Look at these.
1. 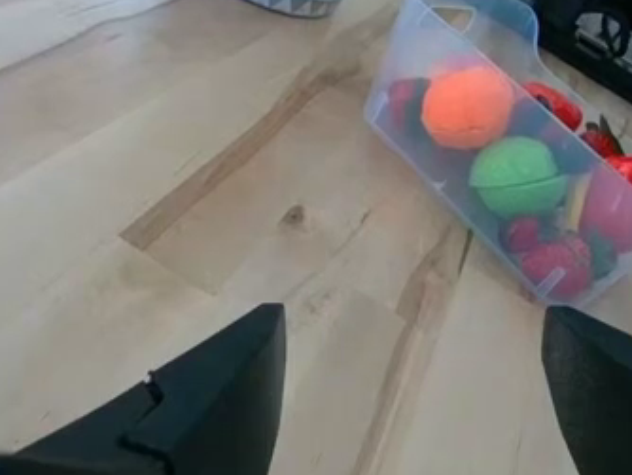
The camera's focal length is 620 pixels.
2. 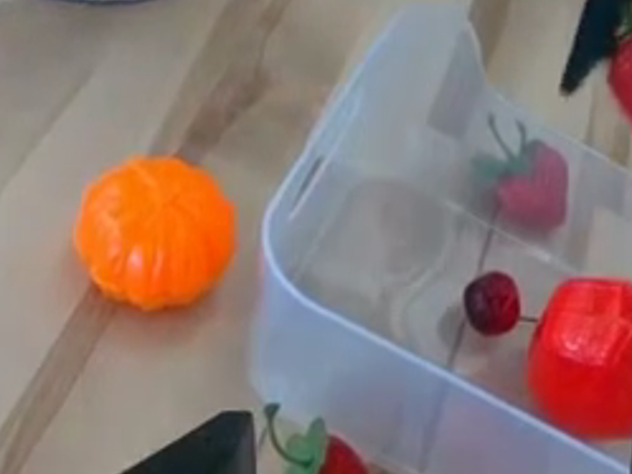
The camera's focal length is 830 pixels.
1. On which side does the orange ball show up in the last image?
Left
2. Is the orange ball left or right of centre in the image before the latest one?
Right
